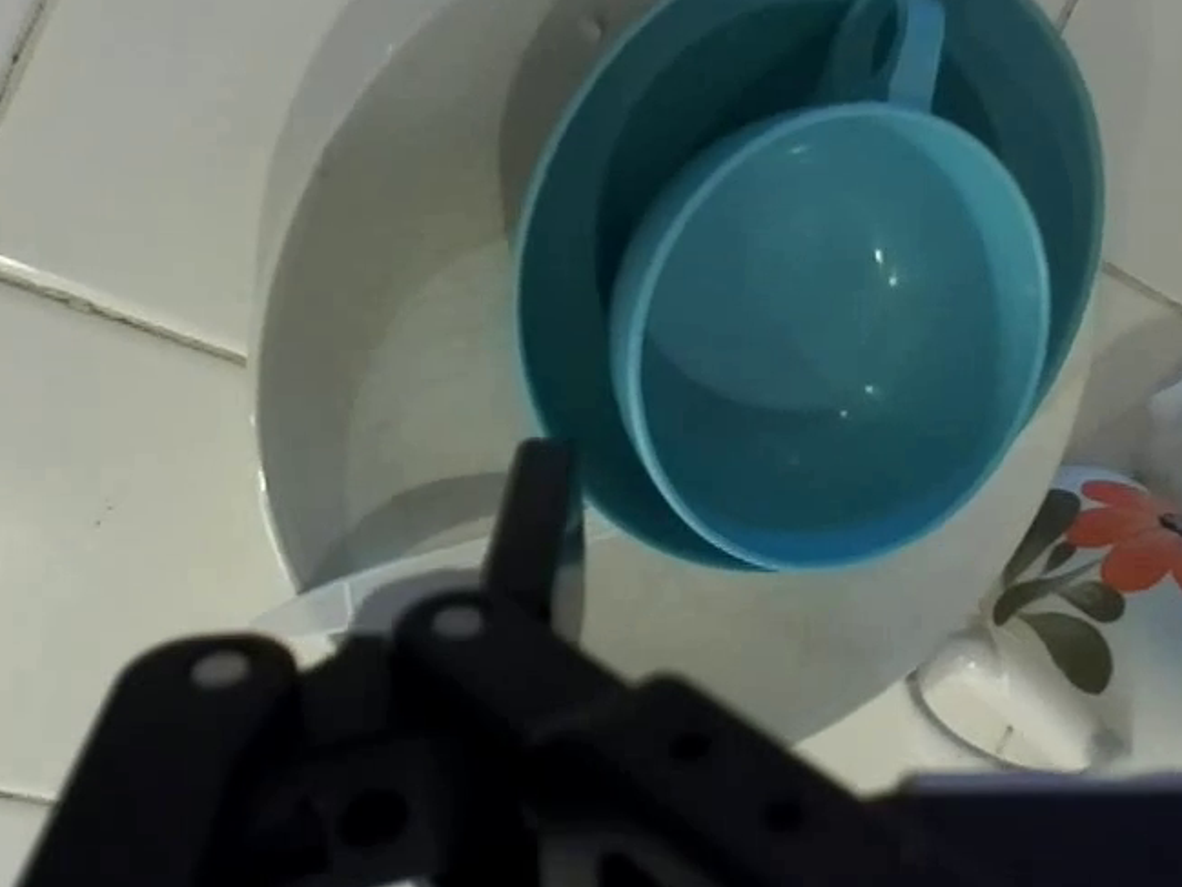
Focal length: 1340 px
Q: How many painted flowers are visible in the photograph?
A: One painted flower is visible.
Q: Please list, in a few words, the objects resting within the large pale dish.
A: A teal bowl and a blue cup
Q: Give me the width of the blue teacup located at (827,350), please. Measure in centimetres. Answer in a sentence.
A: A gripper closing on the blue teacup located at (827,350) needs an opening of about 10.1 cm.
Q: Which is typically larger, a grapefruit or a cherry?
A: A grapefruit is typically larger than a cherry.
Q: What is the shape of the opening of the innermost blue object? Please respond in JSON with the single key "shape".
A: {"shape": "round"}
